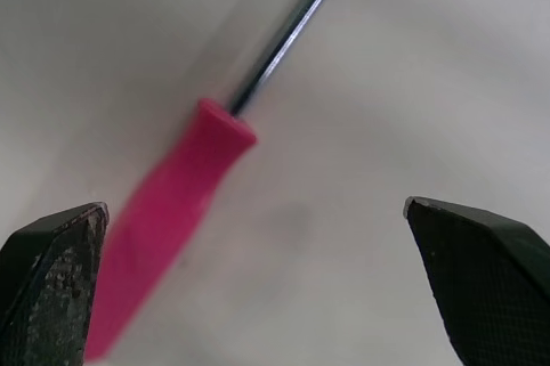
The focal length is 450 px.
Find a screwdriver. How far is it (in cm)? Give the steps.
Location: (155, 222)
Edge pixels: (202, 99), (254, 135)
Size in the image = sqrt((254 - 202)**2 + (135 - 99)**2) = 63 px
Real size ~ 1.8 cm
Distance from the camera = focal length * real size / size in the image = 450 * 1.8 / 63 = 12.9 cm
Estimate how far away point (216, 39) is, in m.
0.12
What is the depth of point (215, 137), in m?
0.12
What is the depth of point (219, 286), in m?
0.14
